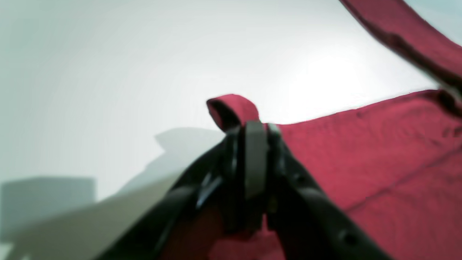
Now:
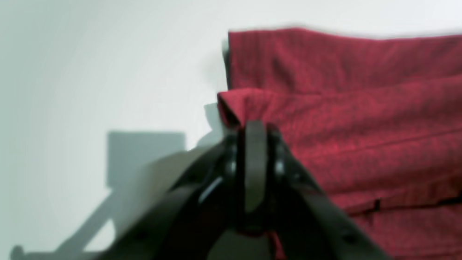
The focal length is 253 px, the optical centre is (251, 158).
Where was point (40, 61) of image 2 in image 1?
out of view
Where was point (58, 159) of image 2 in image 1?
out of view
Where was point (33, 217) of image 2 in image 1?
out of view
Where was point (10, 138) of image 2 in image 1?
out of view
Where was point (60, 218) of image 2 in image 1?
out of view
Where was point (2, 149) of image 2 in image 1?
out of view
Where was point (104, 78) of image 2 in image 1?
out of view
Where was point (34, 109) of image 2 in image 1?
out of view
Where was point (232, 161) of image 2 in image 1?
on the gripper
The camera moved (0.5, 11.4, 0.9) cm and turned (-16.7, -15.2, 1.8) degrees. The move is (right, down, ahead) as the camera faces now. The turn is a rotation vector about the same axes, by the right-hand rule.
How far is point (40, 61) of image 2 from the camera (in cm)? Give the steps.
Same point in image 1: out of view, so can't triangulate
Depth by eye ≈ 14.1 cm
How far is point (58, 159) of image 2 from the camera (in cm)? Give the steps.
Same point in image 1: out of view, so can't triangulate
Depth by eye ≈ 13.2 cm
